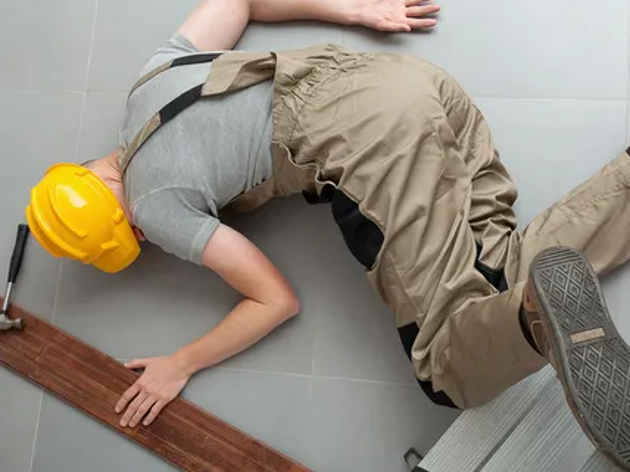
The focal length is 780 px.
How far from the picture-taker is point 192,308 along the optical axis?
57.5 inches

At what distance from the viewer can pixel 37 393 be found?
1518 millimetres

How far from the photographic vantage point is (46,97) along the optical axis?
1.58 metres

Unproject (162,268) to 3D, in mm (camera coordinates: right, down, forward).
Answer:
(-285, 61, 1484)

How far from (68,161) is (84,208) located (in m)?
0.34

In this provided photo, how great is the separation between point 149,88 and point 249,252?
31cm

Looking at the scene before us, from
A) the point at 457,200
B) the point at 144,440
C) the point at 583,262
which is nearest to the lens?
the point at 583,262

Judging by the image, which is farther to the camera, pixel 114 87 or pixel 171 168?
pixel 114 87

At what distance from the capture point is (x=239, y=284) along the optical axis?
1.33m

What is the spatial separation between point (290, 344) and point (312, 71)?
50cm

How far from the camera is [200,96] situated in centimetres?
123

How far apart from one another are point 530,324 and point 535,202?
43 centimetres

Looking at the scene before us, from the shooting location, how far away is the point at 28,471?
1514 millimetres

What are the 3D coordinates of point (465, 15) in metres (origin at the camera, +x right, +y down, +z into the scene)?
(0.28, -0.40, 1.40)

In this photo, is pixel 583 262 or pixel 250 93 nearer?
pixel 583 262

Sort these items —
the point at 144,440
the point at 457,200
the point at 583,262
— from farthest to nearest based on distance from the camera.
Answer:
the point at 144,440 > the point at 457,200 > the point at 583,262

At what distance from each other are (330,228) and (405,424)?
14.6 inches

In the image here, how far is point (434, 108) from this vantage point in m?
1.18

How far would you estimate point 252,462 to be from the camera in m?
1.40

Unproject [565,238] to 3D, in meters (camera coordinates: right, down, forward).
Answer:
(0.40, 0.00, 1.20)

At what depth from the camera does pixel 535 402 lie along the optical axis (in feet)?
3.70

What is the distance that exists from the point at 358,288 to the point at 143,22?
681 mm
